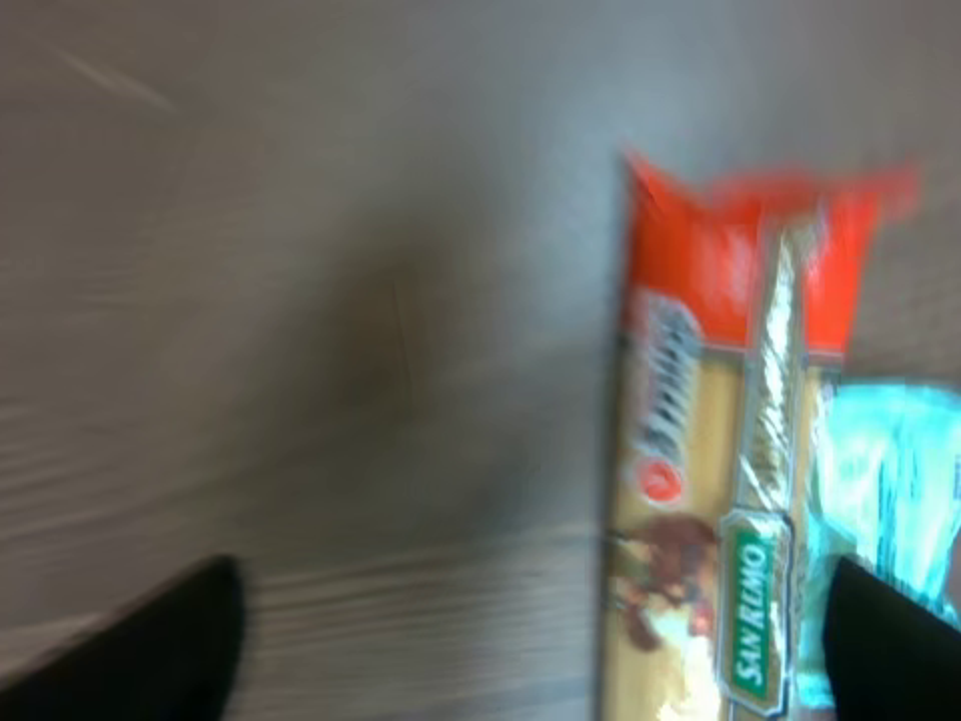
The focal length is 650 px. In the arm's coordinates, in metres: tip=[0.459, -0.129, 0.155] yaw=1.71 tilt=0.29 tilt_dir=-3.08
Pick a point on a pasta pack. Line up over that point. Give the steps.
Pasta pack: pixel (745, 253)
Going straight down, the gripper lands at: (511, 387)
Offset right in the picture ≈ 0.071 m
Offset up in the picture ≈ 0.051 m
Picture right, in the arm's axes = (cos(yaw), sin(yaw)) = (cos(1.71), sin(1.71)) = (-0.139, 0.990)
Picture up, in the arm's axes = (-sin(yaw), cos(yaw)) = (-0.990, -0.139)
Move = offset right * picture right + offset up * picture up = 0.071 * (-0.139, 0.990) + 0.051 * (-0.990, -0.139) = (-0.060, 0.063) m
New position = tip + move = (0.459, -0.129) + (-0.060, 0.063) = (0.399, -0.066) m
Length of the move = sqrt((-0.060)^2 + 0.063^2) = 0.087 m
Lined up already (within 0.02 m)? 0.087 >= 0.02, so no
